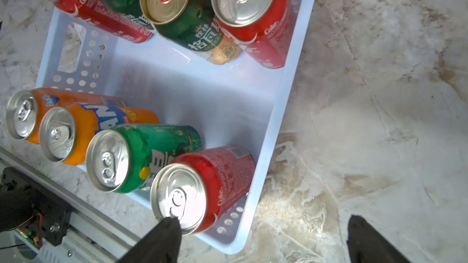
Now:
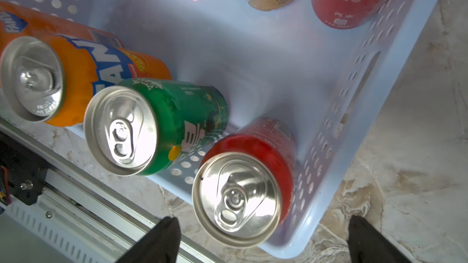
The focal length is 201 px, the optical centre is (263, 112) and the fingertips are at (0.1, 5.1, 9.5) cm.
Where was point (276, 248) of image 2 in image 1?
[225, 245]
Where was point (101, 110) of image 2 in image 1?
[98, 148]
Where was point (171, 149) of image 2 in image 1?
[141, 170]
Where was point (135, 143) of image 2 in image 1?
[116, 168]
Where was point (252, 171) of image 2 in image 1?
[190, 177]
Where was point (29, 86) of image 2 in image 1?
[55, 138]
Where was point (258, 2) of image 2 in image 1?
[212, 60]
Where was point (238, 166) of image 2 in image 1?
[181, 175]
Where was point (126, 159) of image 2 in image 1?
[111, 180]
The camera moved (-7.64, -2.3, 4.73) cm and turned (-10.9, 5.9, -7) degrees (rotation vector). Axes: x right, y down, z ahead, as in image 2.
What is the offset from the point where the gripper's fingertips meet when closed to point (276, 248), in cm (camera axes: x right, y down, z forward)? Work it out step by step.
Same point in image 1: (225, 245)
Lens distortion: small
Corrected for the turn = (225, 245) rotated by (10.9, -5.9, 7) degrees = (195, 192)
Disparity in x = 195 - 276 = -81 px
Pixels from centre = 195 - 263 = -68 px
Depth = (focal length * move right - pixels from centre * move ahead) / disparity = (201 * (-7.64) - (-68) * 4.73) / (-81) = (-1535.64 - (-321.64)) / (-81) = -1214 / (-81) = 15.0 cm
Right of the camera ≈ 1.0 cm
Down from the camera ≈ 9.4 cm
From the fingertips = (right, down, depth) - fingertips = (1.0, 9.4, 15.0) - (0.1, 5.1, 9.5) = (0.9, 4.3, 5.5) cm
Between the fingers? no
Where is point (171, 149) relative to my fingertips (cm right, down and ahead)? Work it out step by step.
Same point in image 1: (141, 170)
Lens distortion: small
Corrected for the turn = (141, 170) rotated by (10.9, -5.9, 7) degrees = (111, 116)
Disparity in x = 111 - 171 = -60 px
Pixels from centre = 111 - 263 = -152 px
Depth = (focal length * move right - pixels from centre * move ahead) / disparity = (201 * (-7.64) - (-152) * 4.73) / (-60) = (-1535.64 - (-718.96)) / (-60) = -816.68 / (-60) = 13.6 cm
Right of the camera = (x - centre x) * depth / focal length = (171 - 263) * 13.6 / 201 = -6.2 cm
Down from the camera = (y - centre y) * depth / focal length = (149 - 112) * 13.6 / 201 = 2.5 cm
From the fingertips = (right, down, depth) - fingertips = (-6.2, 2.5, 13.6) - (0.1, 5.1, 9.5) = (-6.3, -2.6, 4.1) cm
Between the fingers? no
